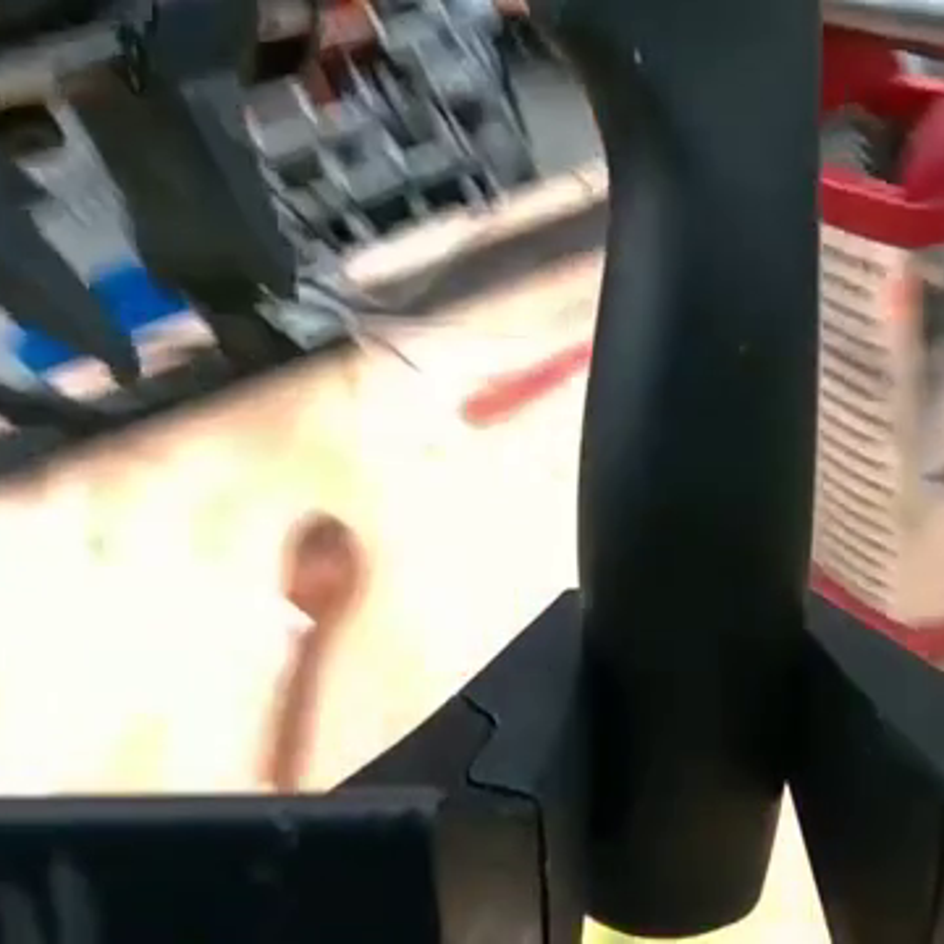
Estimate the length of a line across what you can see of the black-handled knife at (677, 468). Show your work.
Real size ≈ 2.3 cm
Endpoints: (580, 468), (814, 468)
Size in pixels = 814 - 580 = 234 px
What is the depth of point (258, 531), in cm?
54.9
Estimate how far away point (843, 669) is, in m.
0.080
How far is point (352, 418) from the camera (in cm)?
63.3
